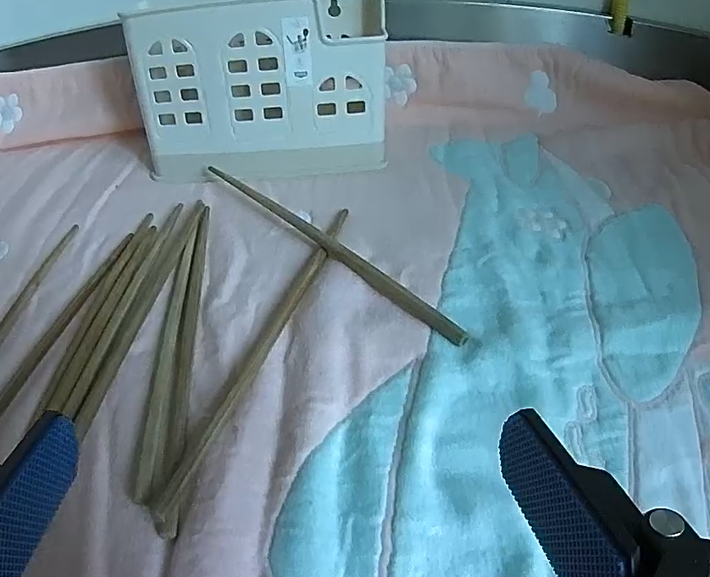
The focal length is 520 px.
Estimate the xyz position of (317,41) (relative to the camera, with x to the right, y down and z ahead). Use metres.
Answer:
(-0.023, -0.171, 0.334)

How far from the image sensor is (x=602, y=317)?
0.891 feet

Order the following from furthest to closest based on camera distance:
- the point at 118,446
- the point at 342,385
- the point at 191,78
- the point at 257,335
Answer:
the point at 191,78
the point at 257,335
the point at 342,385
the point at 118,446

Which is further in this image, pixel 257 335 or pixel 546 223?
pixel 546 223

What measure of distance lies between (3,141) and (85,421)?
0.429 meters

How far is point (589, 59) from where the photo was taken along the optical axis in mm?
449

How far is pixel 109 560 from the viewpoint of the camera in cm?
16.6

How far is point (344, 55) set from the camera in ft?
1.130

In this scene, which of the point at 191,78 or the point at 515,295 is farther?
the point at 191,78

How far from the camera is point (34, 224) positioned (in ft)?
1.147

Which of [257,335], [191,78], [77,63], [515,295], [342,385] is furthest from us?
[77,63]

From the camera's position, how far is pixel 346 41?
337 mm

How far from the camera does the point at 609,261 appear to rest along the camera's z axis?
1.023 feet

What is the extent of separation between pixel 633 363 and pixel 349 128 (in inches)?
10.18

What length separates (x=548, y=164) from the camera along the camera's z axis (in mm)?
420

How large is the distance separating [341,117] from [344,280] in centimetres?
14.5

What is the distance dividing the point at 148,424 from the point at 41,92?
16.80 inches

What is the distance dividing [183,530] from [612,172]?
0.417m

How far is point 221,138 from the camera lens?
376 mm

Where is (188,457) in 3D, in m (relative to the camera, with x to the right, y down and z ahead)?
(-0.067, 0.071, 0.199)

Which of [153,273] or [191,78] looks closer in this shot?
[153,273]

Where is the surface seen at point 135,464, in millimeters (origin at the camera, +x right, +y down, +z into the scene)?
(-92, 78, 202)

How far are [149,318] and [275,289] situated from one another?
0.240 feet
